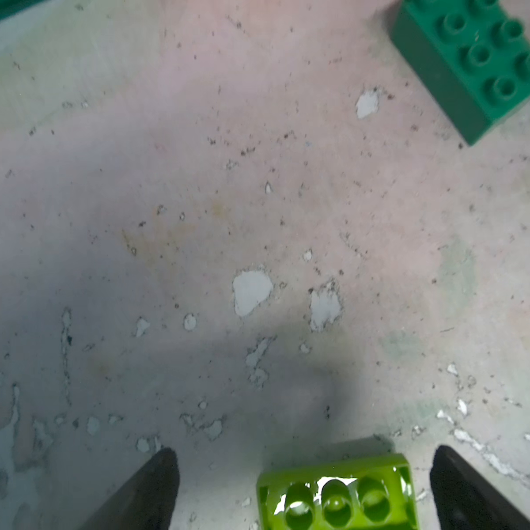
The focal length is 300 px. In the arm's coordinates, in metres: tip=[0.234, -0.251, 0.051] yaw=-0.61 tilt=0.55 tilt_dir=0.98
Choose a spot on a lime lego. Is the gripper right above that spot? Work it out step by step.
Lime lego: at (336, 493)
Where the gripper would land: (300, 415)
Gap right in the image ≈ 0.015 m
Gap up in the image ≈ -0.024 m
Image right, in the arm's axes = (cos(yaw), sin(yaw)) = (cos(-0.61), sin(-0.61)) = (0.820, -0.573)
Image up, in the arm's axes = (-sin(yaw), cos(yaw)) = (0.573, 0.820)
Move = gap right × image right + gap up × image up = 0.015 × (0.820, -0.573) + (-0.024) × (0.573, 0.820) = (-0.001, -0.028) m
Target = tip + move = (0.234, -0.251) + (-0.001, -0.028) = (0.233, -0.279) m
Distance to move = √((-0.001)² + (-0.028)²) = 0.028 m
Lined up (within 0.02 m)? 0.028 ≥ 0.02, so no
